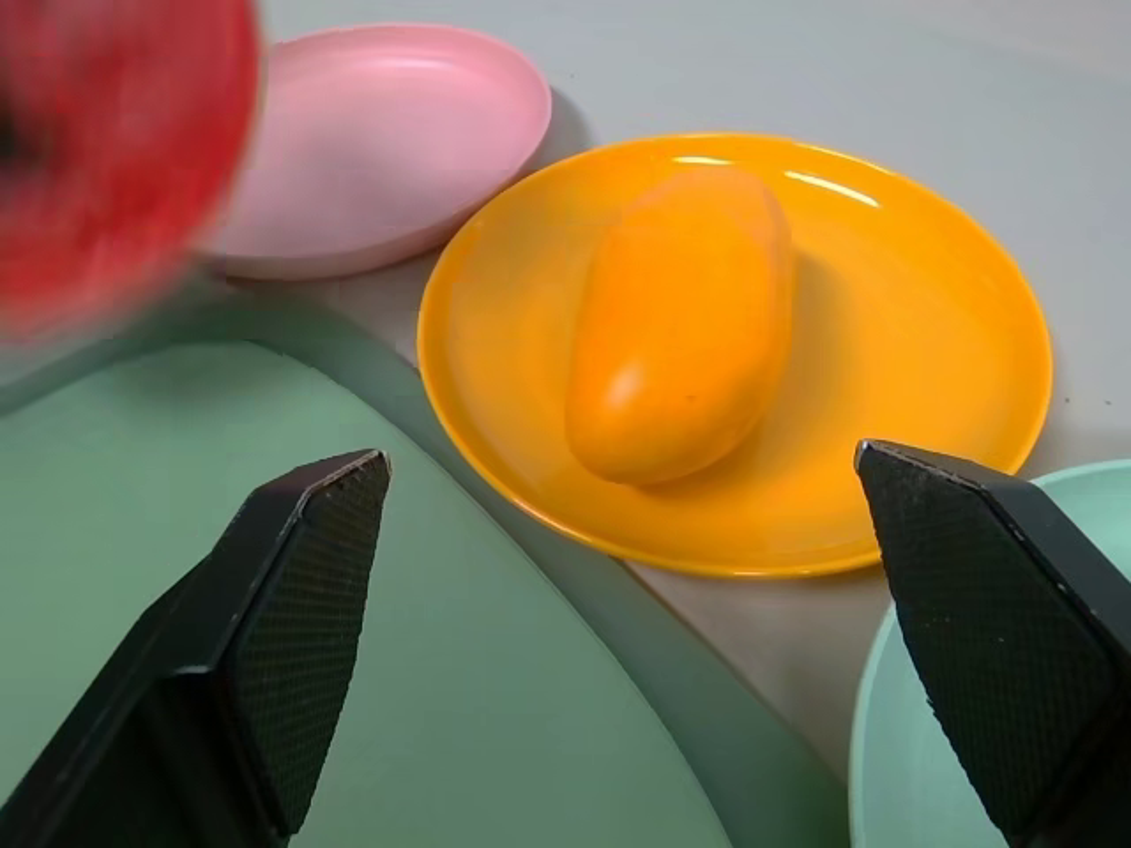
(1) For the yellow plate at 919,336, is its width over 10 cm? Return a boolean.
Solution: True
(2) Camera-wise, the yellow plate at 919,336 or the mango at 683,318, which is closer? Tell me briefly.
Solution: Closer: the mango
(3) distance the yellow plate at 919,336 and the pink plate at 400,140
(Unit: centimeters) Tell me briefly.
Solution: Looks like 24.7 cm.
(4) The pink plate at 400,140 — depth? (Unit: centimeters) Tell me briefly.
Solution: Around 33.5 cm.
